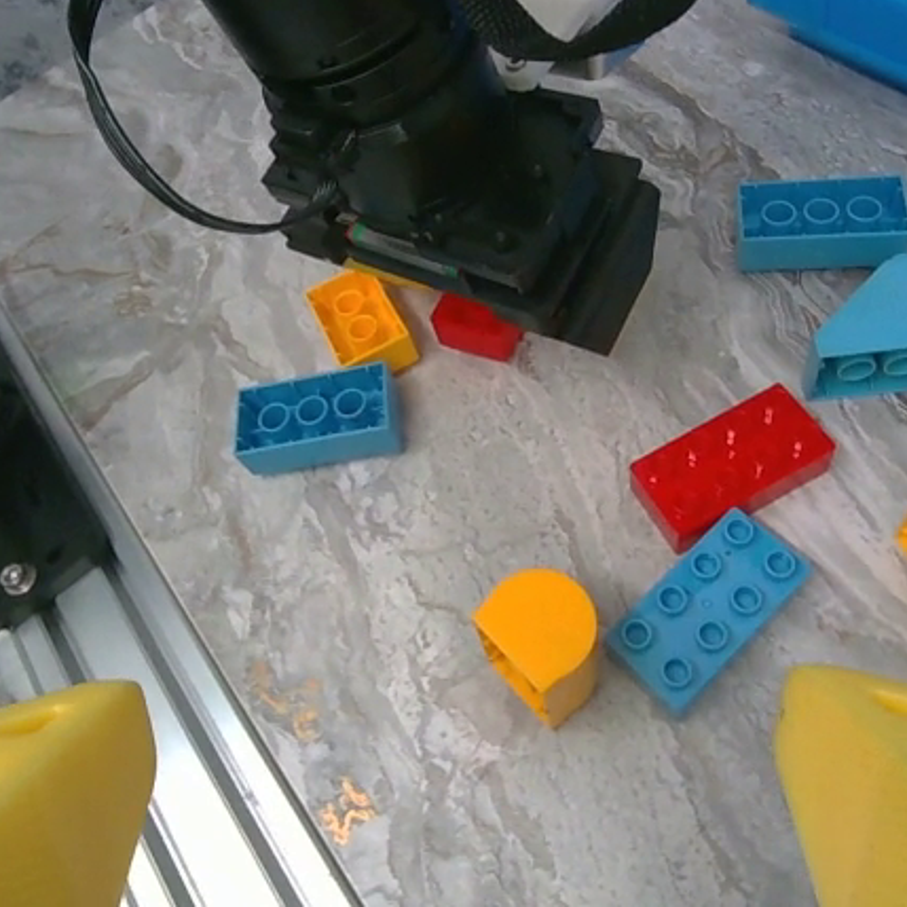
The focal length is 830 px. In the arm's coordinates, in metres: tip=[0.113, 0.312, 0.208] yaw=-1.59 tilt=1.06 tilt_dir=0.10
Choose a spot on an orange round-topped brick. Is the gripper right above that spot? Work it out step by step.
Orange round-topped brick: pixel (535, 641)
Going straight down, the gripper lands at: (601, 865)
Gap right in the image: about -0.008 m
Gap up in the image: about 0.053 m
Image right, in the arm's axes = (cos(yaw), sin(yaw)) = (cos(-1.59), sin(-1.59)) = (-0.019, -1.000)
Image up, in the arm's axes = (-sin(yaw), cos(yaw)) = (1.000, -0.019)
Move = gap right * image right + gap up * image up = -0.008 * (-0.019, -1.000) + 0.053 * (1.000, -0.019) = (0.053, 0.007) m
Target = tip + move = (0.113, 0.312) + (0.053, 0.007) = (0.166, 0.319) m
Length of the move = sqrt(0.053^2 + 0.007^2) = 0.053 m
Lined up (within 0.02 m)? 0.053 >= 0.02, so no
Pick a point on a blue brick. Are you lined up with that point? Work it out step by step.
Blue brick: pixel (705, 609)
Going straight down, the gripper lands at: (601, 865)
Gap right in the image: about 0.043 m
Gap up in the image: about 0.068 m
Image right, in the arm's axes = (cos(yaw), sin(yaw)) = (cos(-1.59), sin(-1.59)) = (-0.019, -1.000)
Image up, in the arm's axes = (-sin(yaw), cos(yaw)) = (1.000, -0.019)
Move = gap right * image right + gap up * image up = 0.043 * (-0.019, -1.000) + 0.068 * (1.000, -0.019) = (0.067, -0.044) m
Target = tip + move = (0.113, 0.312) + (0.067, -0.044) = (0.180, 0.268) m
Length of the move = sqrt(0.067^2 + (-0.044)^2) = 0.080 m
Lined up (within 0.02 m)? 0.080 >= 0.02, so no
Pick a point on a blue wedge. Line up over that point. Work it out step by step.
Blue wedge: pixel (884, 330)
Going straight down, the gripper lands at: (601, 865)
Gap right in the image: about 0.118 m
Gap up in the image: about 0.154 m
Image right, in the arm's axes = (cos(yaw), sin(yaw)) = (cos(-1.59), sin(-1.59)) = (-0.019, -1.000)
Image up, in the arm's axes = (-sin(yaw), cos(yaw)) = (1.000, -0.019)
Move = gap right * image right + gap up * image up = 0.118 * (-0.019, -1.000) + 0.154 * (1.000, -0.019) = (0.152, -0.121) m
Target = tip + move = (0.113, 0.312) + (0.152, -0.121) = (0.265, 0.191) m
Length of the move = sqrt(0.152^2 + (-0.121)^2) = 0.194 m
Lined up before the move (within 0.02 m)? 0.194 >= 0.02, so no
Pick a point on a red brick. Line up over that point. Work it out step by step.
Red brick: pixel (730, 466)
Going straight down, the gripper lands at: (601, 865)
Gap right in the image: about 0.060 m
Gap up in the image: about 0.117 m
Image right, in the arm's axes = (cos(yaw), sin(yaw)) = (cos(-1.59), sin(-1.59)) = (-0.019, -1.000)
Image up, in the arm's axes = (-sin(yaw), cos(yaw)) = (1.000, -0.019)
Move = gap right * image right + gap up * image up = 0.060 * (-0.019, -1.000) + 0.117 * (1.000, -0.019) = (0.116, -0.062) m
Target = tip + move = (0.113, 0.312) + (0.116, -0.062) = (0.229, 0.250) m
Length of the move = sqrt(0.116^2 + (-0.062)^2) = 0.132 m
Lined up before the move (within 0.02 m)? 0.132 >= 0.02, so no
